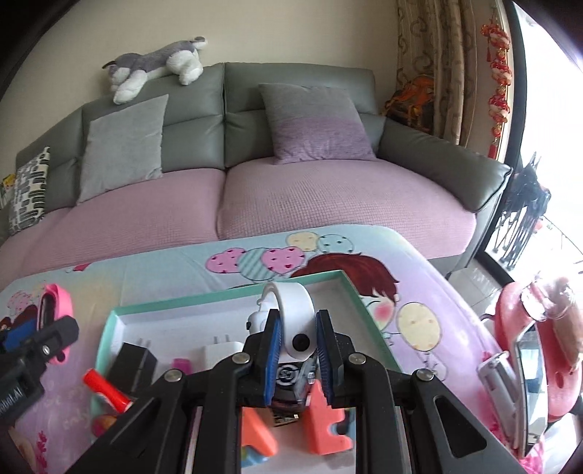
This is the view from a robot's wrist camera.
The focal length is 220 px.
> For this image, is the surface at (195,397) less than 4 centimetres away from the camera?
no
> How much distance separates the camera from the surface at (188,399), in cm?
Estimated at 6.1 centimetres.
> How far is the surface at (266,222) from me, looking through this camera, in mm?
It's roughly 447 millimetres from the lens.
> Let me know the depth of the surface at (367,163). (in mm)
I'd estimate 756 millimetres.
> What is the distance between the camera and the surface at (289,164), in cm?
The depth is 70.2 centimetres.
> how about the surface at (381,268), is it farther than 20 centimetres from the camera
yes
